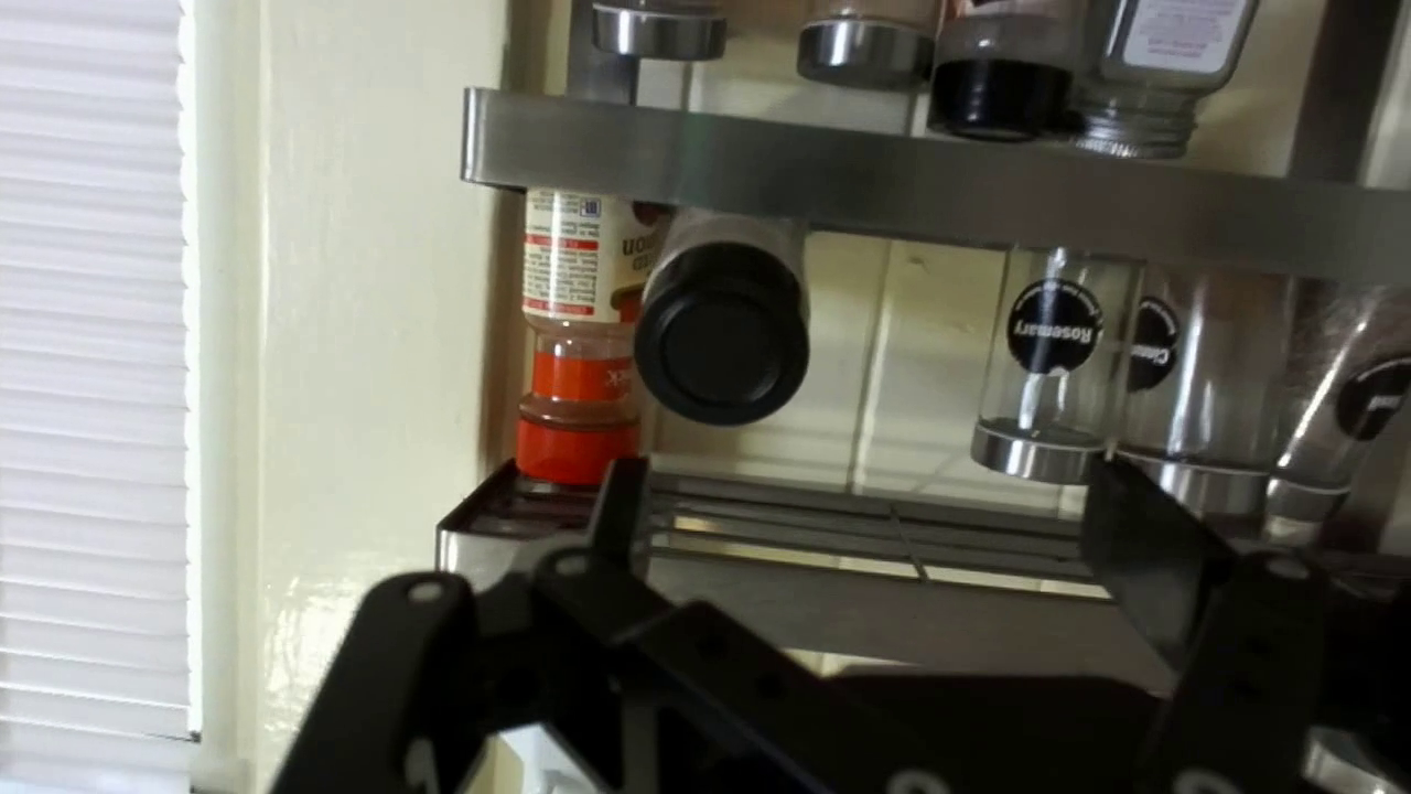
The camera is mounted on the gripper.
* **the red-capped bottle depth estimate (centimetres):** 25.7
* **width across the black cap located at <722, 326> (centimetres):** 4.2
